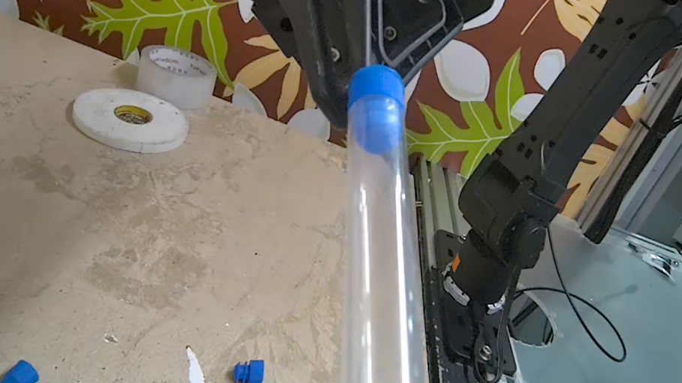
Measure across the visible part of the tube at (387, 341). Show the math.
Physical size ≈ 1.4 cm
Opposite edges: (342, 341), (423, 341)
Size in the image = 423 - 342 = 81 px
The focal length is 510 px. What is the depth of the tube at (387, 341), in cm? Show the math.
Depth = focal length · physical size / size in the image = 510 · 1.4 / 81 = 8.8 cm
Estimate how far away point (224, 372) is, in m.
0.371
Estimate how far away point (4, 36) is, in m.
0.643
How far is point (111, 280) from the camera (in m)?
0.397
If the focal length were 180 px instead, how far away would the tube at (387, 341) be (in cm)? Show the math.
Depth = focal length · physical size / size in the image = 180 · 1.4 / 81 = 3.1 cm
